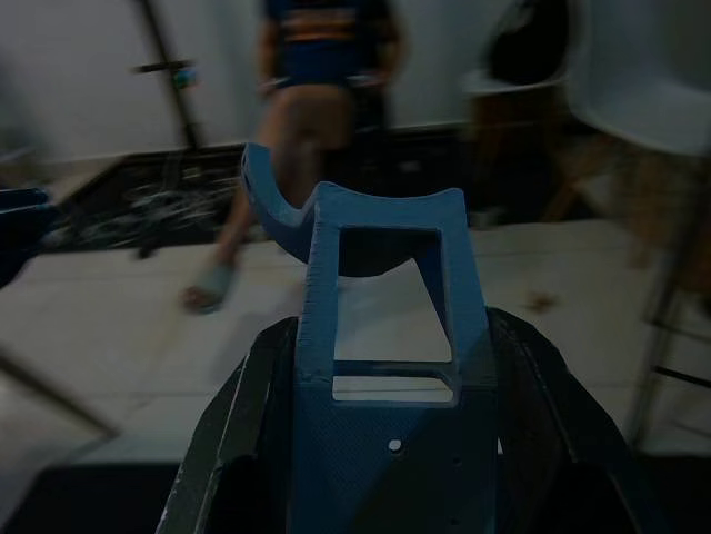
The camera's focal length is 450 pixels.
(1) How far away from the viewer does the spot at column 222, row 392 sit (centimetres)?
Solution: Approximately 7.5 cm
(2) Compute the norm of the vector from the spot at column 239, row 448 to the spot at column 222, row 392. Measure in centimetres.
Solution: Approximately 1.3 cm
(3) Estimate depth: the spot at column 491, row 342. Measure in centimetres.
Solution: Approximately 9.1 cm
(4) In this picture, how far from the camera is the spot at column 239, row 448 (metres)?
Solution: Approximately 0.064 m
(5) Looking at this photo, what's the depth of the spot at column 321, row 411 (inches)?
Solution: Approximately 3.3 in
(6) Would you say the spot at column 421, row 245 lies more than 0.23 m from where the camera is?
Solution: Nope
